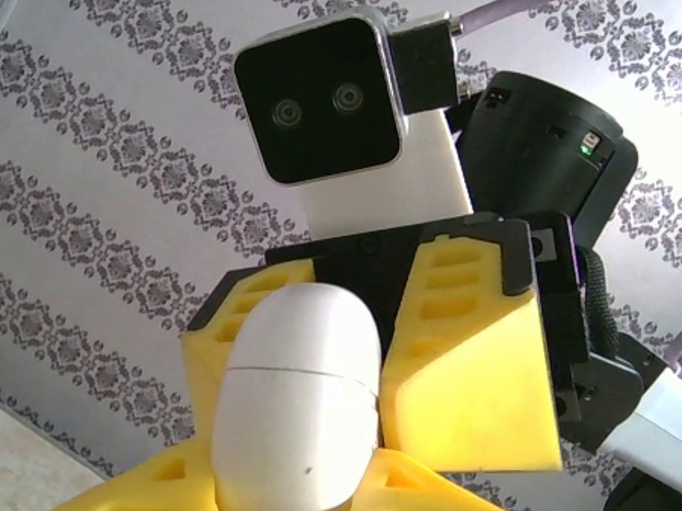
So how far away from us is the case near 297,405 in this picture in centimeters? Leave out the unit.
7.7
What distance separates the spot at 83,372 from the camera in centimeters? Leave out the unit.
73.9
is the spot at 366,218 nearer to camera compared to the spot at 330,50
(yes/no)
no
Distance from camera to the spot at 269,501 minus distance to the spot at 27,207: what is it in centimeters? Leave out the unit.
-64.4
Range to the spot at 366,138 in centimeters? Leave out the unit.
17.2
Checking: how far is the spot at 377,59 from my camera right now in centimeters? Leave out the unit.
16.2
